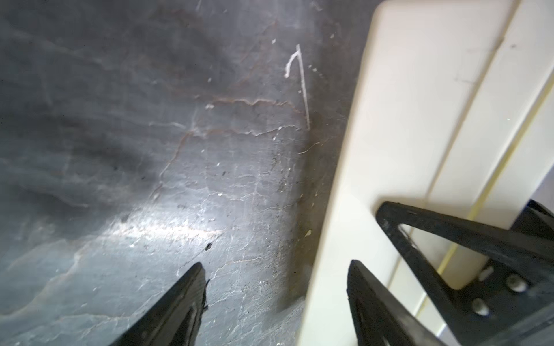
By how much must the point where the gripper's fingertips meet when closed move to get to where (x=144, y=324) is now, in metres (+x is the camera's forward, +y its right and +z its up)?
(-0.035, -0.041, 0.004)

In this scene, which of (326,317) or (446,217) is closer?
(446,217)

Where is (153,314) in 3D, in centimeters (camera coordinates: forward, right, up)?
(6.4, -4.0, -4.6)

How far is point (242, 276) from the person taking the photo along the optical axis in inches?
7.14

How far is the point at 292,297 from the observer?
0.257 m

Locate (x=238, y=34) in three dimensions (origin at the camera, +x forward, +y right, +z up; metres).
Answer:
(0.119, -0.023, 0.076)

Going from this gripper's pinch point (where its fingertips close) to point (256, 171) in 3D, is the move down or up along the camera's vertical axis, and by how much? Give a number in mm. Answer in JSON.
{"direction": "up", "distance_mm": 46}

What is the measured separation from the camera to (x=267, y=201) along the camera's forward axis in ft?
0.580

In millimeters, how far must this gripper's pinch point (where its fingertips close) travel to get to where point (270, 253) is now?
112

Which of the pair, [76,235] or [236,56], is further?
[236,56]

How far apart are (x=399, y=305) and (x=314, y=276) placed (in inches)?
4.24

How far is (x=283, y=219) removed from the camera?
198 mm

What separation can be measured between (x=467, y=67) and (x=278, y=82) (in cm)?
11.1

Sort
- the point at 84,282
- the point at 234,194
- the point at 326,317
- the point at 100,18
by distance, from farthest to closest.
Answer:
the point at 326,317 → the point at 234,194 → the point at 84,282 → the point at 100,18

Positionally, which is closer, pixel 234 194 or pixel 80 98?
pixel 80 98

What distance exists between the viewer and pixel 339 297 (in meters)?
0.164

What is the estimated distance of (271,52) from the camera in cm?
13.8

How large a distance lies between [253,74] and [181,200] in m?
0.092

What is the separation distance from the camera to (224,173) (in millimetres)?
139

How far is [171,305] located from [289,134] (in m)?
0.135

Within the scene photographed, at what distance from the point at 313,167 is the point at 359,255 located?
0.091 m

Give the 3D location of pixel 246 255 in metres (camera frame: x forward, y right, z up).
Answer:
(0.177, -0.027, -0.077)

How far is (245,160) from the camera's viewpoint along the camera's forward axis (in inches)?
5.82

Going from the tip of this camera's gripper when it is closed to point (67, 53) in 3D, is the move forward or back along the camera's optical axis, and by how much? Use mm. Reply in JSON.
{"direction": "back", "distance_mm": 18}

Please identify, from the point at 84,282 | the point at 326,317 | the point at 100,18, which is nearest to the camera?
the point at 100,18

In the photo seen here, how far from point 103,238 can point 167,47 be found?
0.099 m

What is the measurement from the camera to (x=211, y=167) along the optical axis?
131 millimetres
